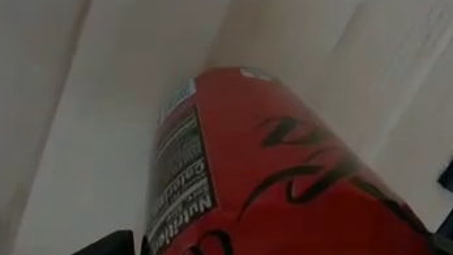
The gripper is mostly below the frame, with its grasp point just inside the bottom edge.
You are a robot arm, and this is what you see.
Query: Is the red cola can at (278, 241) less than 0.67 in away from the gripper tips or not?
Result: nope
